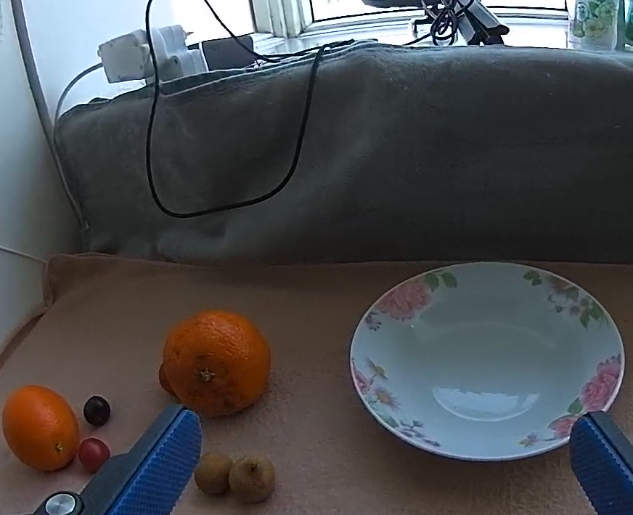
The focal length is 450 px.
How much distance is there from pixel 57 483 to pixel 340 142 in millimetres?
340

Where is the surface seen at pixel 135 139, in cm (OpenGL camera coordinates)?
(-18.6, 11.9, -41.8)

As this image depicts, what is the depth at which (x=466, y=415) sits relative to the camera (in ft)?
0.81

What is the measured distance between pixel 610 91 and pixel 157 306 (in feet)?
1.45

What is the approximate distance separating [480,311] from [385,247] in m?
0.10

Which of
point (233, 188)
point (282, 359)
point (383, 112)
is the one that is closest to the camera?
point (383, 112)

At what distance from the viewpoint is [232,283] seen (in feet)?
1.42

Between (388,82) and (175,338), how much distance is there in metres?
0.23

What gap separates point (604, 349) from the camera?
23.6cm

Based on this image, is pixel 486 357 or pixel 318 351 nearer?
pixel 486 357

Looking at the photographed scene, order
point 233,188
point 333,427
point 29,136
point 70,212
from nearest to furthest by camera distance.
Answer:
point 333,427 → point 233,188 → point 29,136 → point 70,212

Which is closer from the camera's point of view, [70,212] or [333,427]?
[333,427]

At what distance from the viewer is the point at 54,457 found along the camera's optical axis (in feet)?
0.85

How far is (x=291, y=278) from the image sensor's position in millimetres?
412

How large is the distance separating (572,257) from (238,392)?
0.29m

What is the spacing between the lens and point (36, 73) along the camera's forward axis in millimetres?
430

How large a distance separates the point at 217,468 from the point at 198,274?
249mm

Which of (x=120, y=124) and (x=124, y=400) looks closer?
(x=124, y=400)

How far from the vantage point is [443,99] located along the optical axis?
293mm

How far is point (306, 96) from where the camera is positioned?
1.100 feet

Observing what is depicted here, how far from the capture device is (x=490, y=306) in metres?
0.32

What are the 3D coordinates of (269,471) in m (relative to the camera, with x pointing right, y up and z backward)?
(-0.030, -0.121, -0.234)

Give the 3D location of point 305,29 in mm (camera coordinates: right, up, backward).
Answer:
(-43, 578, -1033)
